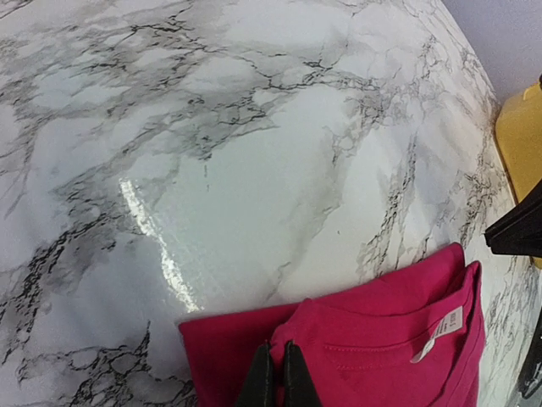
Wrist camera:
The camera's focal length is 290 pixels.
[request] Tell me the distance from the camera to point (185, 211).
Options: 25 cm | 3 cm | 6 cm | 12 cm
[reply] 12 cm
[request] please estimate depth for point (85, 80)
Options: 11 cm | 21 cm
[reply] 11 cm
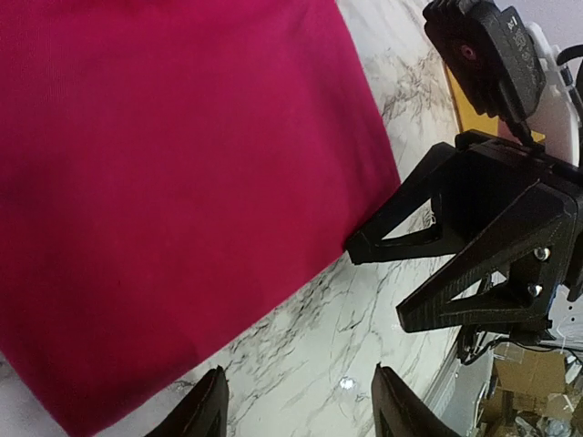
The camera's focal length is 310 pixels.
[request] Tell me the distance from the camera to point (204, 310).
Options: 24 cm | 17 cm | 12 cm | 9 cm
[reply] 12 cm
[request] please estimate depth for point (228, 275)
Options: 13 cm | 9 cm
[reply] 13 cm
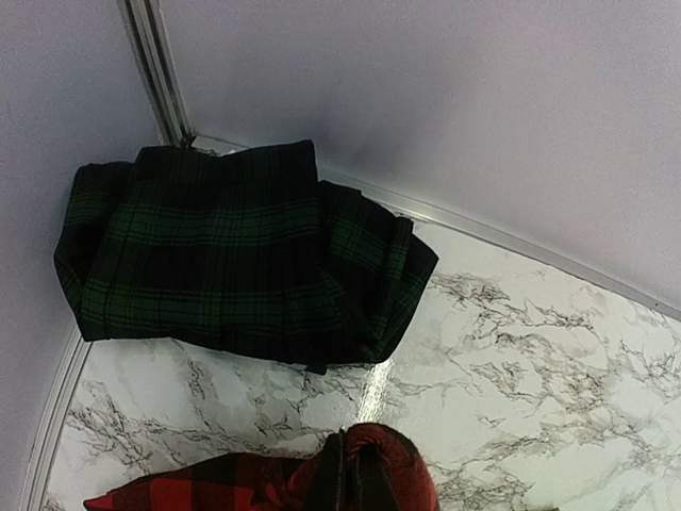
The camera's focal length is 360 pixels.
[request] Tell me the distance from the camera to point (264, 417).
Options: 6 cm | 19 cm | 32 cm | 11 cm
[reply] 32 cm
[request] please estimate depth for point (495, 461)
Options: 89 cm | 32 cm | 54 cm
[reply] 32 cm
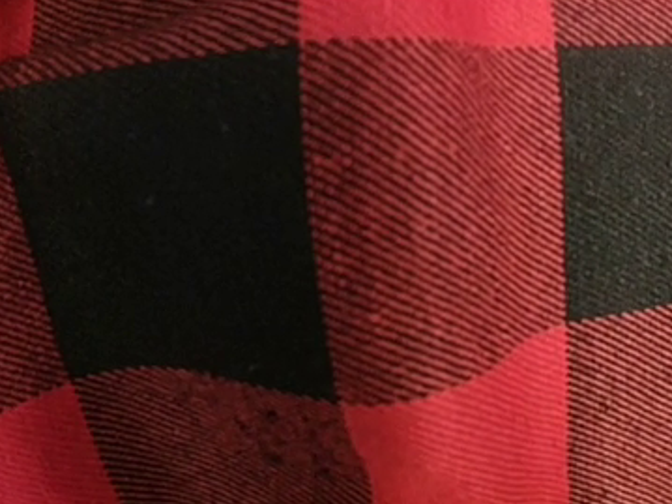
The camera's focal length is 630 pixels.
[request] Tell me the distance from the camera to point (60, 422).
Options: 1 cm | 4 cm | 8 cm | 3 cm
[reply] 8 cm
[request] please estimate depth for point (146, 235)
Options: 2 cm | 3 cm | 7 cm
[reply] 7 cm
